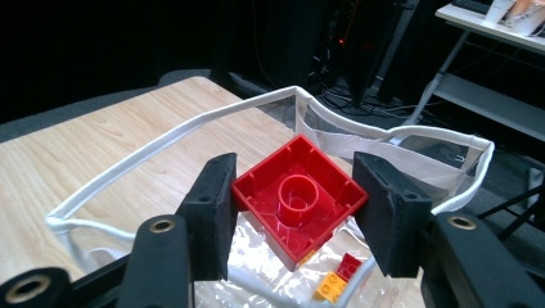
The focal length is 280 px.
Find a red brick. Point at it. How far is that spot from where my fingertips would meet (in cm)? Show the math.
Where the fingertips would meet: at (294, 170), depth ≈ 11.2 cm
Red brick: at (298, 198), depth ≈ 10.1 cm
Forward = object depth - fingertip depth = 10.1 - 11.2 = -1.1 cm
Right of the fingertips ≈ 0.1 cm
Down from the fingertips ≈ 0.9 cm
Distance = √(forward² + right² + down²) = √((-1.1)² + 0.1² + 0.9²) = 1.4 cm
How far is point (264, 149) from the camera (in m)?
0.495
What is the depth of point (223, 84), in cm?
172.8
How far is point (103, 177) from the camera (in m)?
0.205
